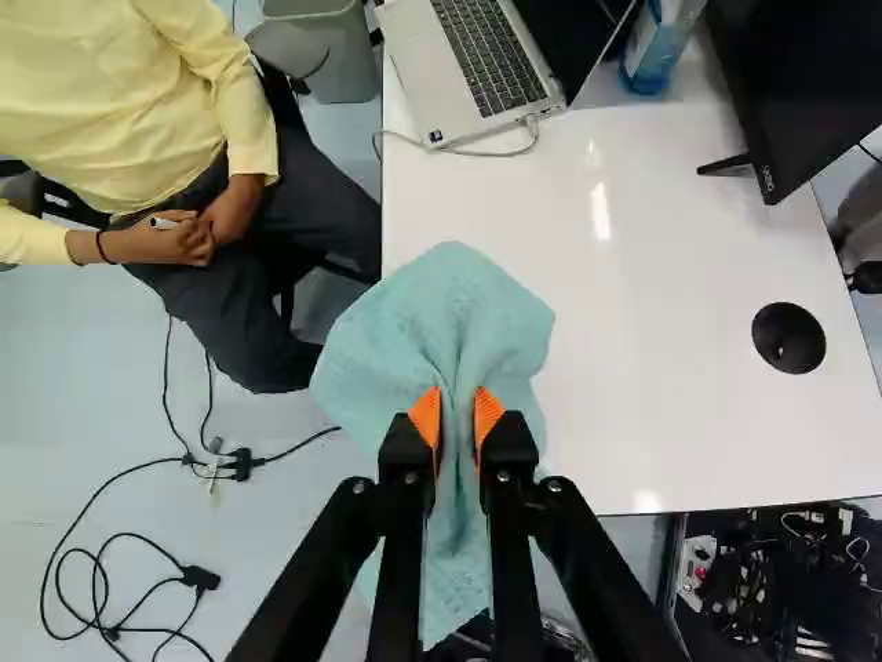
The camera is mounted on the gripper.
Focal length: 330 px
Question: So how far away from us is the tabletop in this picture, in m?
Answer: The distance from the camera to the tabletop is 0.380 metres.

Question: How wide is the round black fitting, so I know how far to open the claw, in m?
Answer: The width of the round black fitting is 0.088 metres.

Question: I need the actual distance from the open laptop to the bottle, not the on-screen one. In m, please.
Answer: distance from the open laptop to the bottle is roughly 0.237 metres

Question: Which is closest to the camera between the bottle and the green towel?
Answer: Of the bottle and the green towel, the shallower in depth is the green towel.

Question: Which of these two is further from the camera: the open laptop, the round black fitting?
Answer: Comparing the open laptop with the round black fitting, the object at greater depth is the open laptop.

